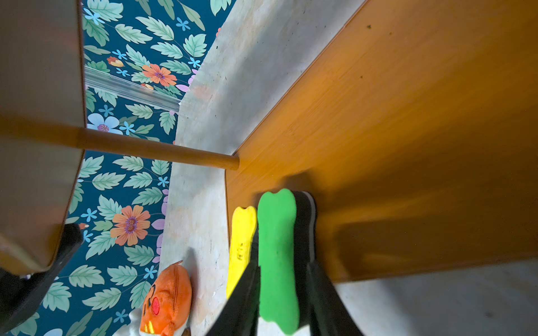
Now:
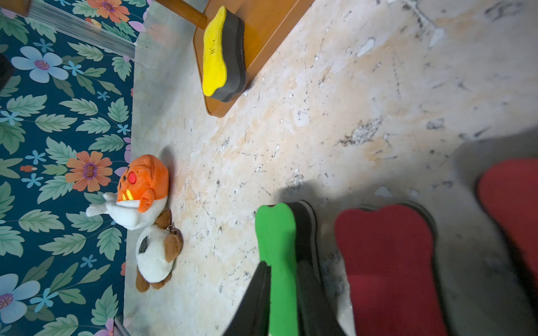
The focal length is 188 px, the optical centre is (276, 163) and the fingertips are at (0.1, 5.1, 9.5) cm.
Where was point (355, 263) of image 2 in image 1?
out of view
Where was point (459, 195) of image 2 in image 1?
out of view
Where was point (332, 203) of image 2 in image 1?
out of view
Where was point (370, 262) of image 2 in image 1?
out of view
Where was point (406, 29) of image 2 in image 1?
out of view
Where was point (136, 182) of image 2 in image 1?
[158, 314]
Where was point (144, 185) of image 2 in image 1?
[166, 318]
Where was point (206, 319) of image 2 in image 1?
out of view
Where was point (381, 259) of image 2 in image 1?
out of view
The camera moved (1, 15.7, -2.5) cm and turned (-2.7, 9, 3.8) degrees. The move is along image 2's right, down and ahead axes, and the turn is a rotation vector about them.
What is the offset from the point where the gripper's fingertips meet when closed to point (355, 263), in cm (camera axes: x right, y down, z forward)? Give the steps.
Match in image 1: out of view, so can't triangulate
Depth ≈ 8.4 cm
Right of the camera ≈ 3.5 cm
Down from the camera ≈ 4.2 cm
Offset = (right, down, depth) − fingertips = (3.5, 4.2, 8.4) − (0.1, 5.1, 9.5) = (3.4, -0.9, -1.1) cm
Between the fingers? maybe
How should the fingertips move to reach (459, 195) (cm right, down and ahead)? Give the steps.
Match in image 1: out of view, so can't triangulate
Depth ≈ 7.7 cm
Right of the camera = (x − centre x) × depth ÷ focal length = (459 − 276) × 7.7 ÷ 188 = 7.5 cm
Down from the camera = (y − centre y) × depth ÷ focal length = (195 − 163) × 7.7 ÷ 188 = 1.3 cm
Offset = (right, down, depth) − fingertips = (7.5, 1.3, 7.7) − (0.1, 5.1, 9.5) = (7.4, -3.8, -1.8) cm
Between the fingers? no
